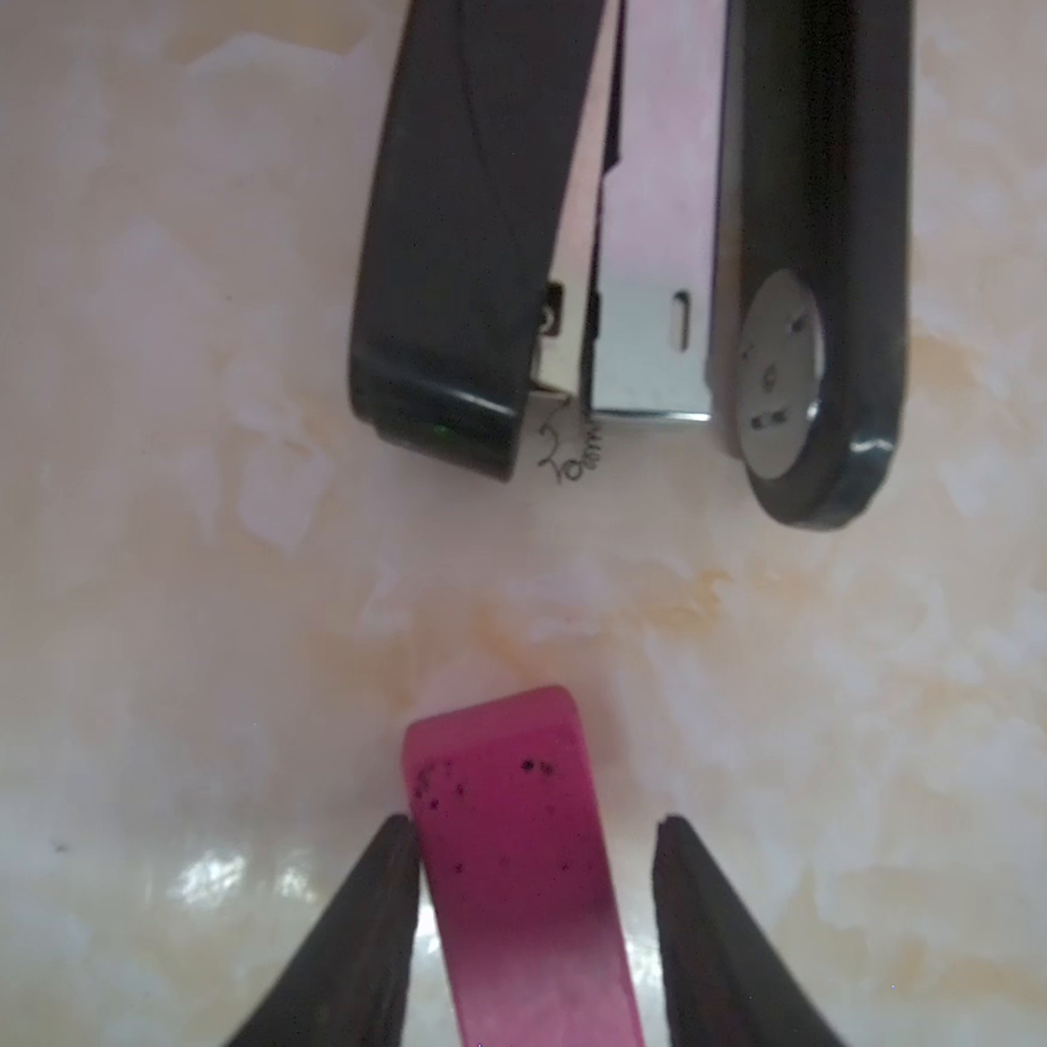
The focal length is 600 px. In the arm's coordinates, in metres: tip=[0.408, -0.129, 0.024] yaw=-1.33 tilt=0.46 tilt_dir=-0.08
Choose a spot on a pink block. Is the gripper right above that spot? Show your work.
Pink block: at (505, 903)
Where the gripper would land: (536, 845)
Error right in the image ≈ -0.005 m
Error up in the image ≈ -0.008 m
Image right, in the arm's axes = (cos(yaw), sin(yaw)) = (cos(-1.33), sin(-1.33)) = (0.238, -0.971)
Image up, in the arm's axes = (-sin(yaw), cos(yaw)) = (0.971, 0.238)
Move = error right × image right + error up × image up = -0.005 × (0.238, -0.971) + (-0.008) × (0.971, 0.238) = (-0.009, 0.003) m
New position = tip + move = (0.408, -0.129) + (-0.009, 0.003) = (0.399, -0.126) m
Length of the move = √((-0.009)² + 0.003²) = 0.009 m
Lined up (within 0.02 m)? 0.009 < 0.02, so yes
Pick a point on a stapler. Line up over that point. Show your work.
Stapler: at (466, 251)
Where the gripper would land: (536, 845)
Error right in the image ≈ -0.011 m
Error up in the image ≈ 0.082 m
Image right, in the arm's axes = (cos(yaw), sin(yaw)) = (cos(-1.33), sin(-1.33)) = (0.238, -0.971)
Image up, in the arm's axes = (-sin(yaw), cos(yaw)) = (0.971, 0.238)
Move = error right × image right + error up × image up = -0.011 × (0.238, -0.971) + 0.082 × (0.971, 0.238) = (0.077, 0.030) m
New position = tip + move = (0.408, -0.129) + (0.077, 0.030) = (0.485, -0.099) m
Length of the move = √(0.077² + 0.030²) = 0.083 m
Already lined up (within 0.02 m)? 0.083 ≥ 0.02, so no
